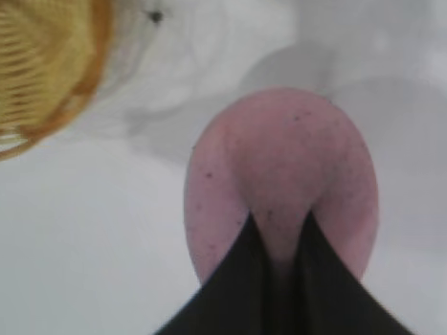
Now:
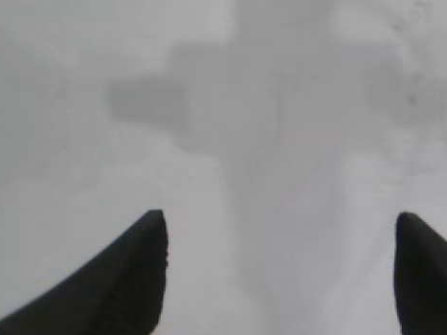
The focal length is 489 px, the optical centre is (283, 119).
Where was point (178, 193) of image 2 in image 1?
out of view
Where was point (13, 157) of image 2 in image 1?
[337, 92]
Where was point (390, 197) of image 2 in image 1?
out of view
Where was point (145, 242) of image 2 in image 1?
on the gripper
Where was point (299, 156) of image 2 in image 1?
out of view
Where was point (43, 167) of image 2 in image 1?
[367, 120]
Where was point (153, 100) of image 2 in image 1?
out of view
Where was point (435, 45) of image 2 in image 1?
out of view
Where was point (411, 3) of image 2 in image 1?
out of view
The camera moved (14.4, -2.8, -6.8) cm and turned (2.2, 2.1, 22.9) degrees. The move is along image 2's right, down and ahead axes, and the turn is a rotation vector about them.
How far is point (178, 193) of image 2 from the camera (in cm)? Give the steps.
Same point in image 1: out of view, so can't triangulate
Depth: about 25.7 cm
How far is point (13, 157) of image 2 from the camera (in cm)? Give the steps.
Same point in image 1: (337, 92)
Lens distortion: small
With the camera's turn undone = (337, 92) rotated by (-2.2, -2.1, -22.9) degrees = (308, 95)
Disparity in x = 308 - 13 = 295 px
Pixels from centre = 308 - 283 = 25 px
Depth = (focal length * move right - pixels from centre * move ahead) / disparity = (489 * 14.4 - 25 * (-6.8)) / 295 = (7041.6 - (-170)) / 295 = 7211.6 / 295 = 24.4 cm
